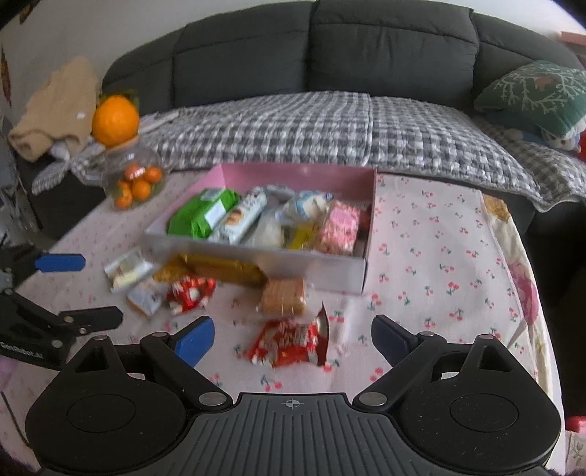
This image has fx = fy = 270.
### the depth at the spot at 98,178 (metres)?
0.420 m

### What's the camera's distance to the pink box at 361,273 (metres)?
0.232 m

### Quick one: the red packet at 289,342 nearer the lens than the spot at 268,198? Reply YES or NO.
YES

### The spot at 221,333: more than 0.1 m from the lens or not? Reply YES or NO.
YES

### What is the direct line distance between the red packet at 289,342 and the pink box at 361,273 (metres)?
0.088 m

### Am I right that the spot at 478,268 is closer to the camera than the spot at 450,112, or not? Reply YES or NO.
YES

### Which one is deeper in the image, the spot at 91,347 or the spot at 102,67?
the spot at 102,67

